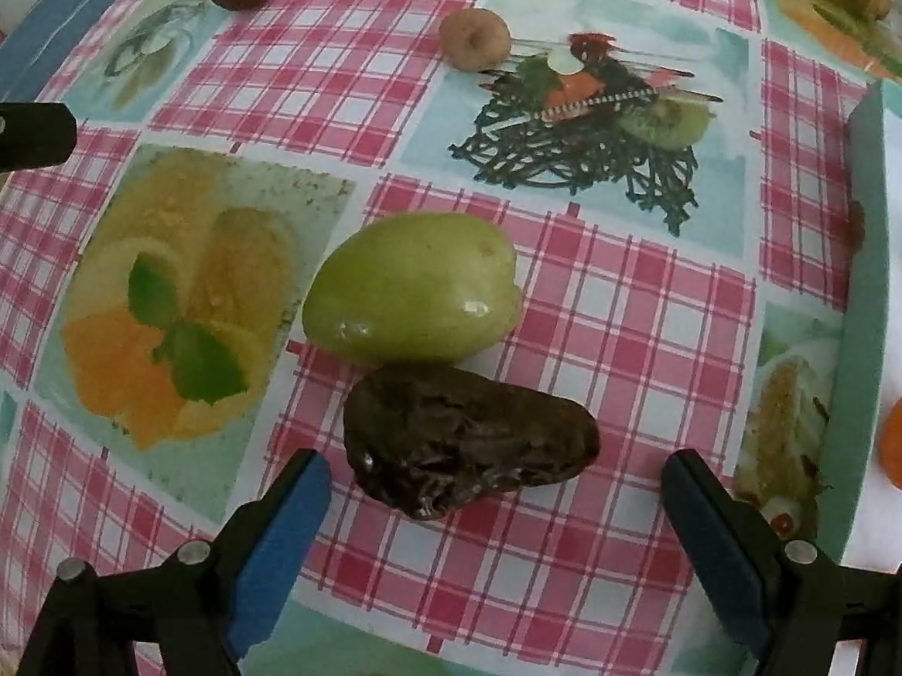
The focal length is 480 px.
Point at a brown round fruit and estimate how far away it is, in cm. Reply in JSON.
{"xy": [476, 42], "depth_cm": 14.0}
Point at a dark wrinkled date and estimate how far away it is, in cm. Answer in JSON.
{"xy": [437, 439], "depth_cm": 8.5}
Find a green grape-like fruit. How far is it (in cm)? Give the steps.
Location: (424, 286)
Opposite edges: (408, 213), (413, 363)
Apparent size = √((413 - 408)² + (363 - 213)²) = 150 px
Actual size ≈ 3.3 cm
Distance = focal length × actual size / apparent size = 480 × 3.3 / 150 = 10.6 cm
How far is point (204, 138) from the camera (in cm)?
14.9
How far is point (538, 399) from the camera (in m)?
0.099
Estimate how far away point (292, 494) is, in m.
0.087
